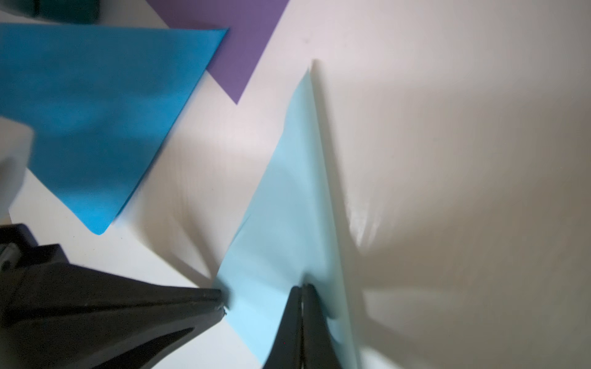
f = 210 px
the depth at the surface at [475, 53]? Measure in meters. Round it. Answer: The surface at [475, 53] sits about 0.05m away.
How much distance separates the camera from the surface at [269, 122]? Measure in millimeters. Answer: 85mm, roughly.
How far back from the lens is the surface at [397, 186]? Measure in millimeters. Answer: It's about 68mm away.
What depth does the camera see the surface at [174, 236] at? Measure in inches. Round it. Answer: It's roughly 5in from the lens.
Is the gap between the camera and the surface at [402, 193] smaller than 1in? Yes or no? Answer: No.
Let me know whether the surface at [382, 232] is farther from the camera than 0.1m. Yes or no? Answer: No.
